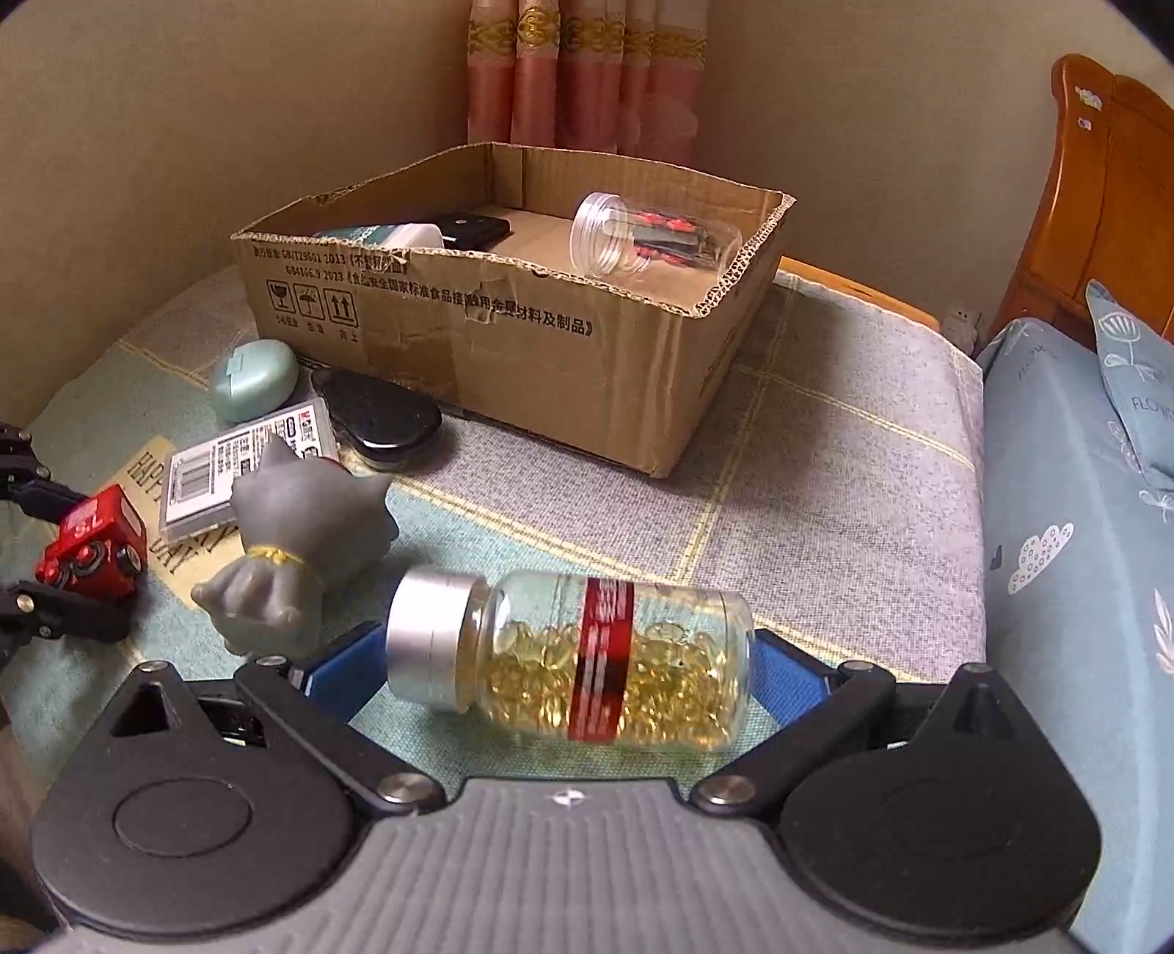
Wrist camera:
required jaw opening for the capsule bottle seen at (588, 657) - 3.8 cm.
estimated depth of the capsule bottle seen at (588, 657) - 11.4 cm.
